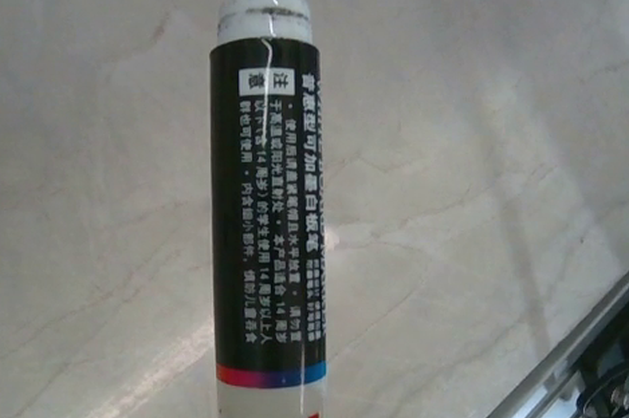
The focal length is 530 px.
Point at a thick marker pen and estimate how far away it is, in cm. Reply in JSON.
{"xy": [264, 200], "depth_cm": 6.4}
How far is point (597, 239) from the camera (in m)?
0.295
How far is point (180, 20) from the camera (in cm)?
17.4
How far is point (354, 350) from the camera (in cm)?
22.9
